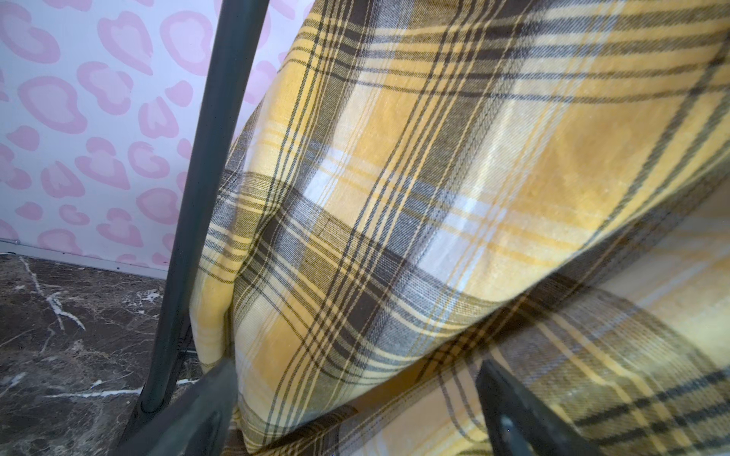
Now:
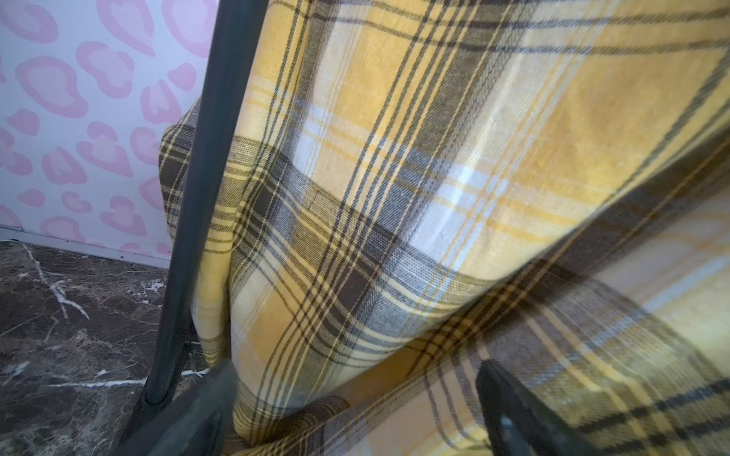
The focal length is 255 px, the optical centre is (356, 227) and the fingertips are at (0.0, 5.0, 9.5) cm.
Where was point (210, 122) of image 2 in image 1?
[206, 143]
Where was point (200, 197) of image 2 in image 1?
[195, 212]
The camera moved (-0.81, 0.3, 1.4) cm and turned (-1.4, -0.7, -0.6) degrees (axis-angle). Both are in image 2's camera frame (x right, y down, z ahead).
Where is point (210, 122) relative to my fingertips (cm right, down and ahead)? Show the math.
Same point in image 1: (206, 143)
Lens distortion: small
Corrected for the turn = (206, 143) rotated by (1.4, 0.7, 0.6) degrees = (210, 135)
Shift in y = 135 − 122 = 13 px
Pixels from centre = 135 − 227 = -92 px
Depth = (focal length × move down − pixels from centre × move ahead) / shift = (255 × 0.3 − (-92) × 1.4) / 13 = (76.5 − (-128.8)) / 13 = 205.3 / 13 = 15.8 cm
Right of the camera ≈ -9.0 cm
Down from the camera ≈ -6.1 cm
Offset = (right, down, depth) − fingertips = (-9.0, -6.1, 15.8) − (0.0, 5.0, 9.5) = (-9.0, -11.1, 6.3) cm
Between the fingers? no
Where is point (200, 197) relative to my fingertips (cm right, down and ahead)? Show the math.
Same point in image 1: (195, 212)
Lens distortion: small
Corrected for the turn = (195, 212) rotated by (1.4, 0.7, 0.6) degrees = (199, 204)
Shift in y = 204 − 197 = 7 px, too small to triangulate
Estimated depth ≈ 18.6 cm
Right of the camera ≈ -11.4 cm
Down from the camera ≈ -2.0 cm
Offset = (right, down, depth) − fingertips = (-11.4, -2.0, 18.6) − (0.0, 5.0, 9.5) = (-11.4, -7.0, 9.1) cm
Between the fingers? no
